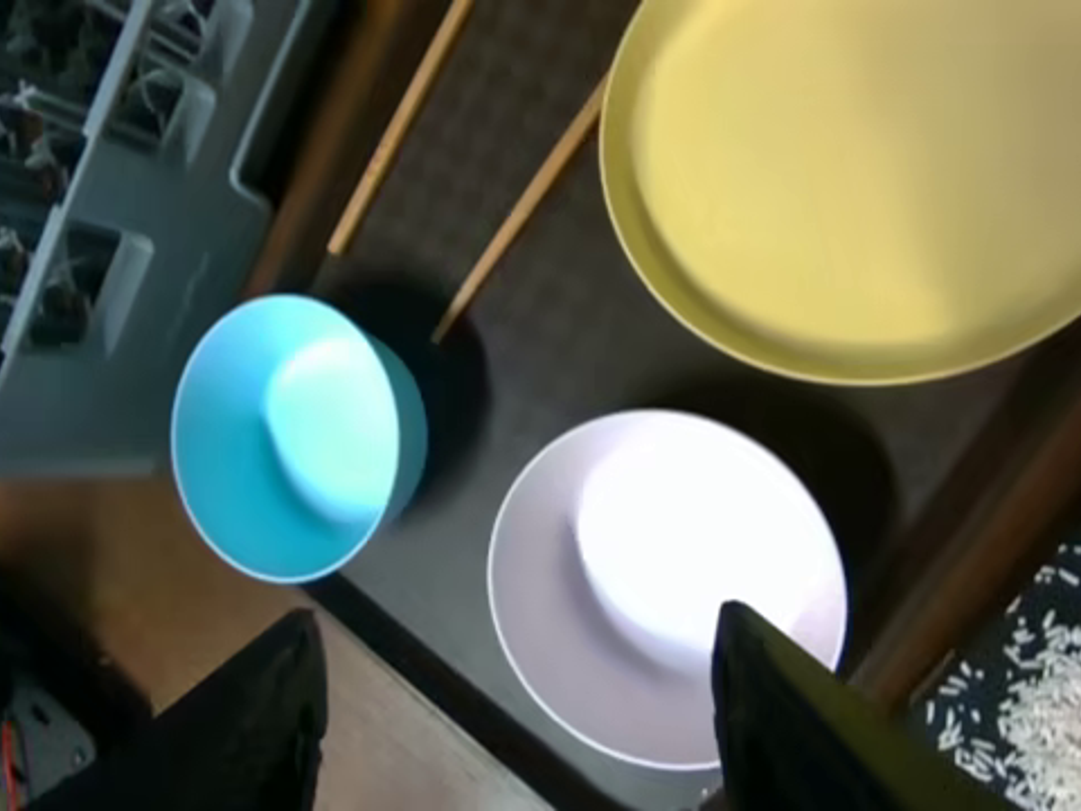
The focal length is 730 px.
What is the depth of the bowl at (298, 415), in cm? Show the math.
Real size ≈ 11.2 cm
Opposite edges: (199, 347), (378, 525)
Size in the image = √((378 - 199)² + (525 - 347)²) = 252 px
Depth = focal length × real size / size in the image = 730 × 11.2 / 252 = 32.4 cm
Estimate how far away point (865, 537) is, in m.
0.261
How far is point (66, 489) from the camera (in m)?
0.425
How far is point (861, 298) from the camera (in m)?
0.261
